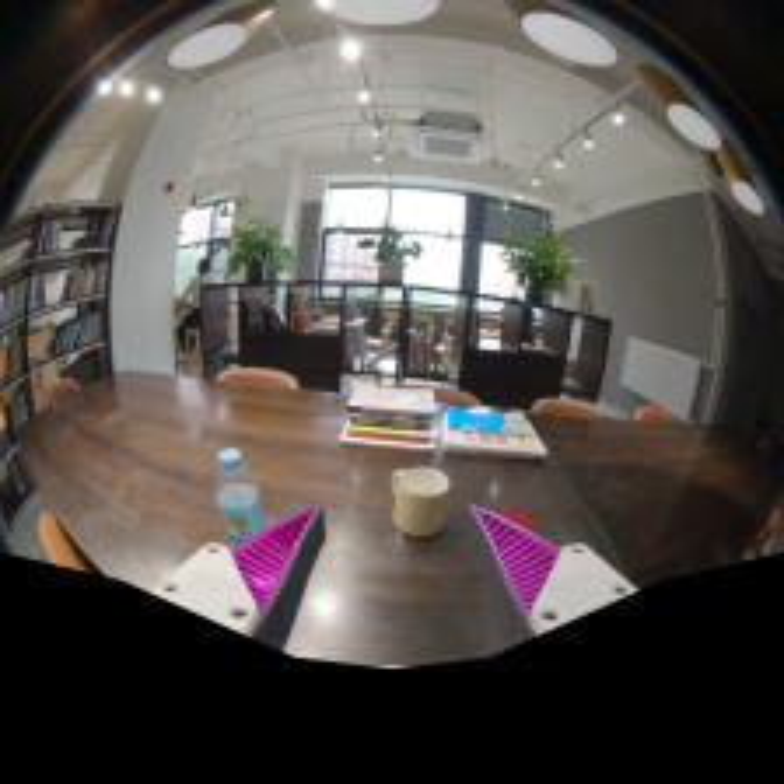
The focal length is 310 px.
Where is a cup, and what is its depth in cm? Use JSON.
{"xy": [421, 502], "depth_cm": 44.1}
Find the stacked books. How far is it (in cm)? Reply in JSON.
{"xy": [442, 428], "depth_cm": 83.0}
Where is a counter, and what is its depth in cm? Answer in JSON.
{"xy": [159, 439], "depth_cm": 64.2}
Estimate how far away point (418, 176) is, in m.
4.955
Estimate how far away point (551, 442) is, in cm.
82.7
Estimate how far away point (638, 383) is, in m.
2.987
